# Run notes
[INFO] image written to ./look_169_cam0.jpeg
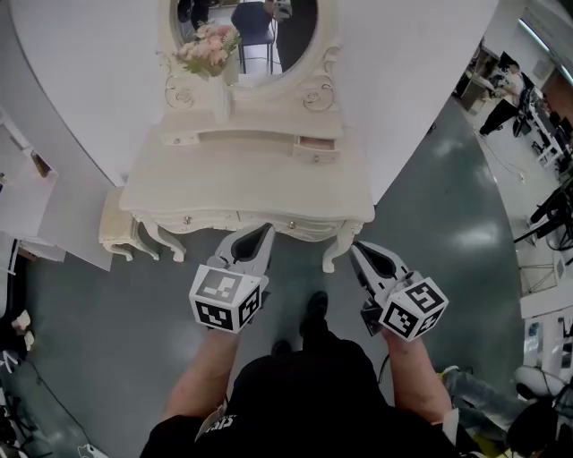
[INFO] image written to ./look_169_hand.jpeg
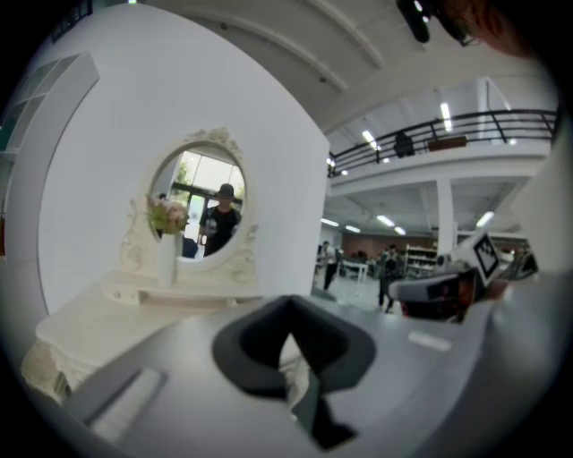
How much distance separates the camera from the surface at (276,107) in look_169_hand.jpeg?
2.5 feet
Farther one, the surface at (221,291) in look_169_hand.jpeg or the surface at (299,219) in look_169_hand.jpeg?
the surface at (299,219) in look_169_hand.jpeg
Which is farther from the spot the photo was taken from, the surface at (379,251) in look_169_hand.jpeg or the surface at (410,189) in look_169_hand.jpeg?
the surface at (379,251) in look_169_hand.jpeg
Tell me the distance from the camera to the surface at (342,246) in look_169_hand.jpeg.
17.6 feet
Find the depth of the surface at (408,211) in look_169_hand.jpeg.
11.0 feet
